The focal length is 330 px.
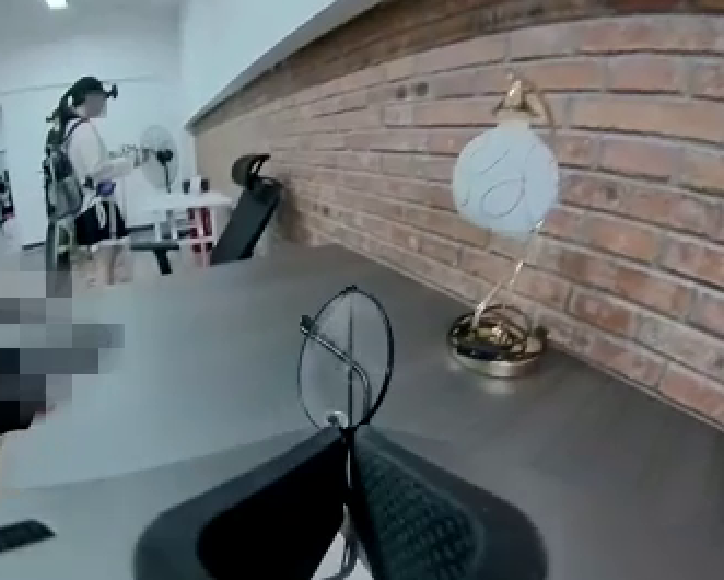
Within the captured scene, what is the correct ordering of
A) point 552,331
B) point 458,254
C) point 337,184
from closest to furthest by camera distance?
point 552,331
point 458,254
point 337,184

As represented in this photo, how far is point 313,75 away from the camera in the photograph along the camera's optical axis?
1.054 metres

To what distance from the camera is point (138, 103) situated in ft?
11.889

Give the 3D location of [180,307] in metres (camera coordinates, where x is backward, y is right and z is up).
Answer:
(-0.654, -0.389, -0.040)

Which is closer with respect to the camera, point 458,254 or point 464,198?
point 464,198

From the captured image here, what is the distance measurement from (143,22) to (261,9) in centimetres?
432.5

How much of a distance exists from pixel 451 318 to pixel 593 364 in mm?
271

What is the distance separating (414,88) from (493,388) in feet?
2.164

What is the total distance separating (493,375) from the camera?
18.48 inches

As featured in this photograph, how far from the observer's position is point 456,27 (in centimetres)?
55.0

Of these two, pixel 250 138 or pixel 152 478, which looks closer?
pixel 152 478

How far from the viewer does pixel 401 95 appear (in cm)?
73.3

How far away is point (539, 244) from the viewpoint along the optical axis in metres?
0.538

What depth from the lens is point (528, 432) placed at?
14.57 inches

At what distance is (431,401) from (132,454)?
37.8 cm

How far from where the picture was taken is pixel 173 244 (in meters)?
1.608

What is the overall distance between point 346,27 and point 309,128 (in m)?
0.406

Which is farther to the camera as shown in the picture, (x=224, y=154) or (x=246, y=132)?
(x=224, y=154)

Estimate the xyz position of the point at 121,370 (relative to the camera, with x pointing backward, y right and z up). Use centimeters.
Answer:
(-44.8, -38.0, -13.1)

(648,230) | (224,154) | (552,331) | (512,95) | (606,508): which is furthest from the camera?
(224,154)

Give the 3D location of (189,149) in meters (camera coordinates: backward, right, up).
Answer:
(-4.170, -2.474, 1.999)

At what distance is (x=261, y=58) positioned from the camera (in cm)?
110.1

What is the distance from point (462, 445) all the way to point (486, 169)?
318mm
